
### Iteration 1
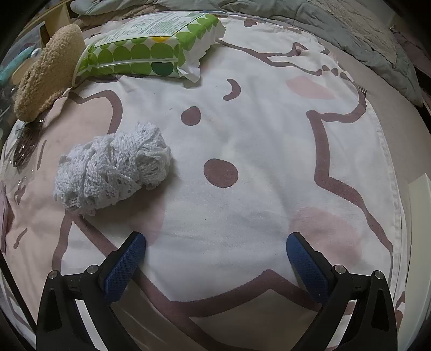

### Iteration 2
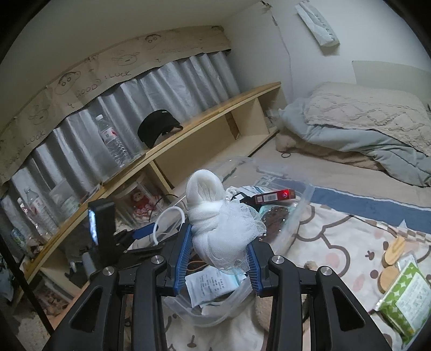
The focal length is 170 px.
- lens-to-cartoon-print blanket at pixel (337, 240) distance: 0.341 m
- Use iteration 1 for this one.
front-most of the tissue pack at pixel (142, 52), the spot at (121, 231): The spot at (121, 231)
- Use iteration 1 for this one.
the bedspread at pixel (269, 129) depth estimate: 0.123 m
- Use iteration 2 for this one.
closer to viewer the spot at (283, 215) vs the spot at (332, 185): The spot at (283, 215)
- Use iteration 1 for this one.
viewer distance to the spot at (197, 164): 0.110 m
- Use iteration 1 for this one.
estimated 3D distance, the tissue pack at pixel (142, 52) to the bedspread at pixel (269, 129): 0.152 m
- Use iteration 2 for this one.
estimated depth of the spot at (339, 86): 0.554 m
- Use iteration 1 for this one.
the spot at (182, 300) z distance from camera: 0.080 m
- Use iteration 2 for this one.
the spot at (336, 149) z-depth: 0.552 m
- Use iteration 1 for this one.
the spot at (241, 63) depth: 0.159 m
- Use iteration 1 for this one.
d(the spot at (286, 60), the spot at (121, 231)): 0.271 m
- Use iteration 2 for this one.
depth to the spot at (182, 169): 0.934 m
